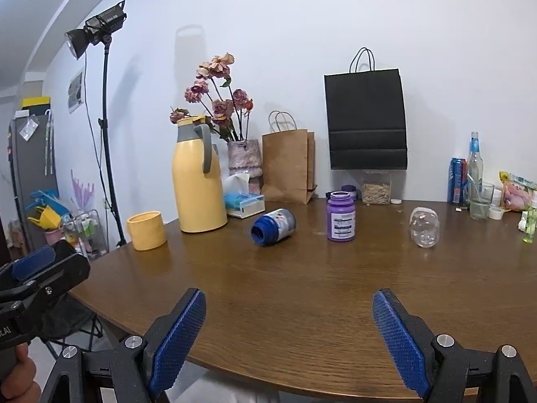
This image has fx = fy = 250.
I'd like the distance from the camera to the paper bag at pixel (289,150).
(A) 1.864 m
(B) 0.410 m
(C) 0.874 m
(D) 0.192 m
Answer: C
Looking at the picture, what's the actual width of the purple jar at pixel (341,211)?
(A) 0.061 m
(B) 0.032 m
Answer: A
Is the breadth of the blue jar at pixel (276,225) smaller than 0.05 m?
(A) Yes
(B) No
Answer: B
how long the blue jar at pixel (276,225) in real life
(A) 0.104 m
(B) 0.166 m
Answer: A
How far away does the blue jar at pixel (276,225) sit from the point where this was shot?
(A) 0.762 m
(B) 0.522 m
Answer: B
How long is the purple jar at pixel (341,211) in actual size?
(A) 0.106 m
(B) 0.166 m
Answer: A
